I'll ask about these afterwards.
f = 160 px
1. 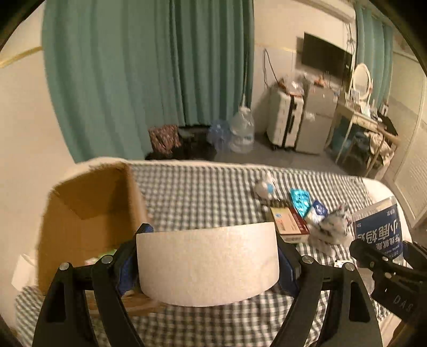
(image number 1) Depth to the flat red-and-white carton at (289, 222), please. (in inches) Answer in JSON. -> {"value_in": 11.9}
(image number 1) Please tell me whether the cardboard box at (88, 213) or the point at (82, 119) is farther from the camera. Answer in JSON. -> {"value": "point at (82, 119)"}
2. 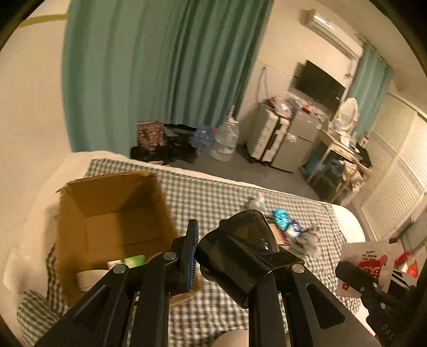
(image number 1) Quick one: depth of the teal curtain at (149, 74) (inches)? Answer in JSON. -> {"value_in": 44.5}
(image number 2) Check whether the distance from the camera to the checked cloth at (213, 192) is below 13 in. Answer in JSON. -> {"value": false}
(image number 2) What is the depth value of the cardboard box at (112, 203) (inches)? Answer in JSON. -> {"value_in": 14.0}
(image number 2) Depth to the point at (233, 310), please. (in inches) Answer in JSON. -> {"value_in": 11.4}
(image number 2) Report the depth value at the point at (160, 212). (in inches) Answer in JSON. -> {"value_in": 13.5}
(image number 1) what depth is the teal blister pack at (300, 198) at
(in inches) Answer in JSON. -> {"value_in": 15.3}
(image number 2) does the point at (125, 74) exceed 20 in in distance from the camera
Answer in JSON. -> {"value": true}
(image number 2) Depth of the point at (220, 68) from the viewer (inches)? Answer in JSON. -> {"value_in": 60.8}
